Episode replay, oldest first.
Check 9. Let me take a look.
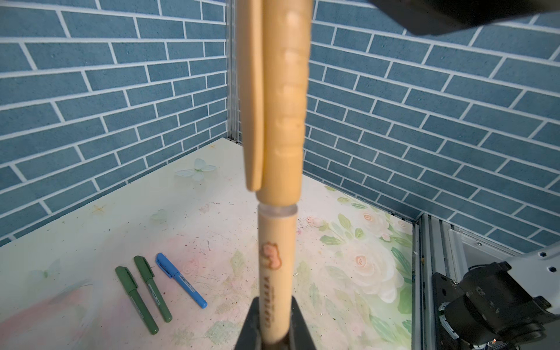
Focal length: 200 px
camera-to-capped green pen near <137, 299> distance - 33 centimetres.
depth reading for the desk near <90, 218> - 43 centimetres.
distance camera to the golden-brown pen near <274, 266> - 6 centimetres.
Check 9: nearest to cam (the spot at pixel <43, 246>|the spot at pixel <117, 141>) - The spot at pixel <43, 246>.
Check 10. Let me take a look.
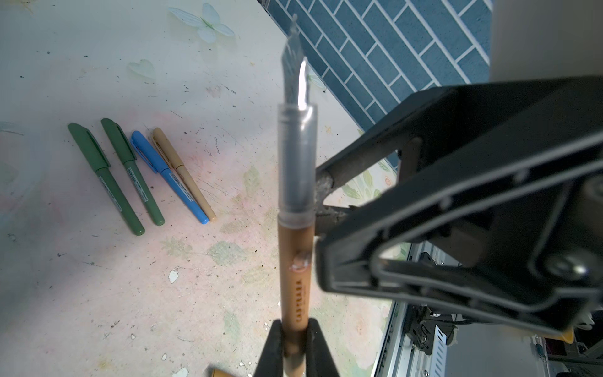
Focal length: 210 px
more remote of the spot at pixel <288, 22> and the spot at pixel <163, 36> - The spot at pixel <288, 22>.
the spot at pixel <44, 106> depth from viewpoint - 24 centimetres.
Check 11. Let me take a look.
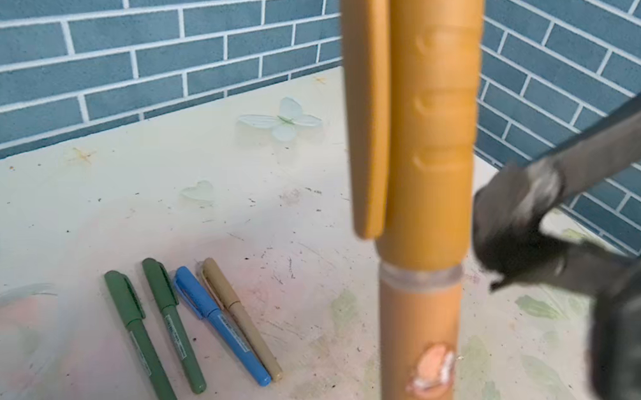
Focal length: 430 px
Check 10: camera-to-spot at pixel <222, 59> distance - 41 centimetres.
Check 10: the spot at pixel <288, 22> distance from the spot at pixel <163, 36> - 39 centimetres.
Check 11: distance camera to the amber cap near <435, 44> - 5 centimetres.
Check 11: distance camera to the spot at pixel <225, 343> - 41 centimetres.
